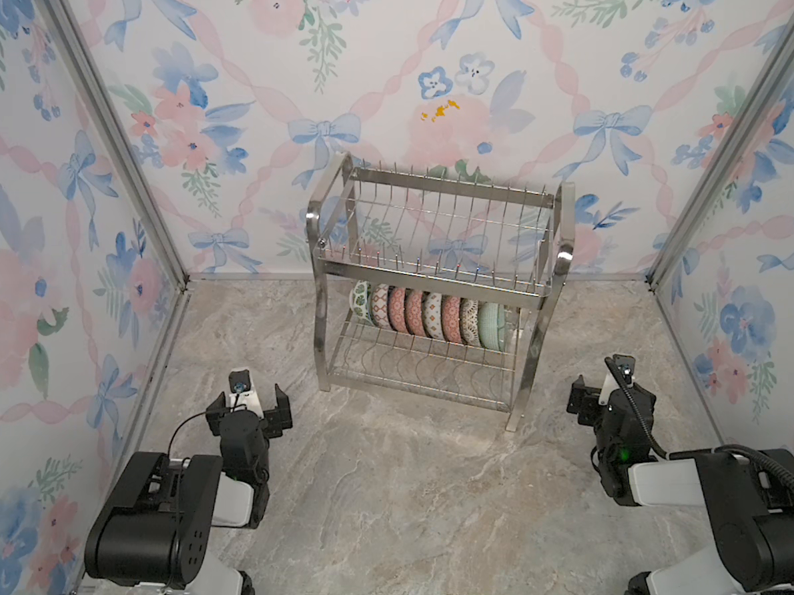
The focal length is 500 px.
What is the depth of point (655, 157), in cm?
102.6
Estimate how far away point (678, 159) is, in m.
1.03
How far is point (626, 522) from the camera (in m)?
0.86
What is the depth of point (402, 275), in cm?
72.9
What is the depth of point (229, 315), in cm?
115.6
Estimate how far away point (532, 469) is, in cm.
92.4
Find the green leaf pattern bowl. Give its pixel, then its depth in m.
(360, 299), 1.025 m
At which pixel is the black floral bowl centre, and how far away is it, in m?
(396, 301), 1.019 m
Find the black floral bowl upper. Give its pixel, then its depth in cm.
(450, 312), 100.1 cm
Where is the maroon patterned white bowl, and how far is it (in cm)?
(470, 307), 100.7 cm
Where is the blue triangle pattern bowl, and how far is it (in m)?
(381, 311), 1.025 m
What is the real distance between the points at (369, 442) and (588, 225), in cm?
70.5
